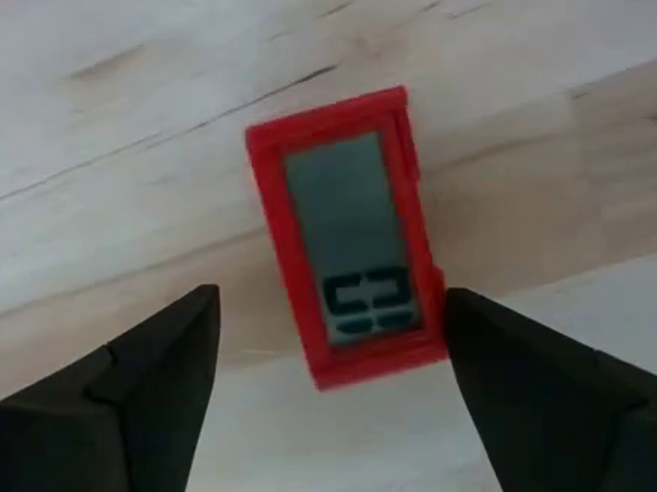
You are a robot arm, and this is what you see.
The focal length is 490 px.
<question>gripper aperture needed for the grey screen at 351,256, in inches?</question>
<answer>0.8 in.</answer>
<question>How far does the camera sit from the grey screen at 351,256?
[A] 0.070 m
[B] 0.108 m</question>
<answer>B</answer>
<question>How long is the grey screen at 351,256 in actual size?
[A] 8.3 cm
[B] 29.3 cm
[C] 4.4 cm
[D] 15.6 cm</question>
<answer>C</answer>
